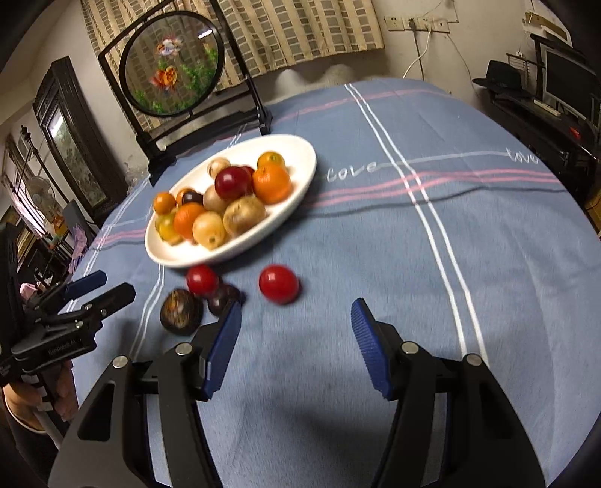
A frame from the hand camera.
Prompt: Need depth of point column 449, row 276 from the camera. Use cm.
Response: 14.5 centimetres

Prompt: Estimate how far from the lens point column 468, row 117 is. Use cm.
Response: 26.8 centimetres

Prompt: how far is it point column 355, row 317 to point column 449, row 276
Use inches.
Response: 3.5 inches

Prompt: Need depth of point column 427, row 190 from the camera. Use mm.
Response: 198 millimetres

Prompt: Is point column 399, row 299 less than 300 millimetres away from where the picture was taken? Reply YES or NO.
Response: YES

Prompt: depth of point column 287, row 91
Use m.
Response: 0.954 metres

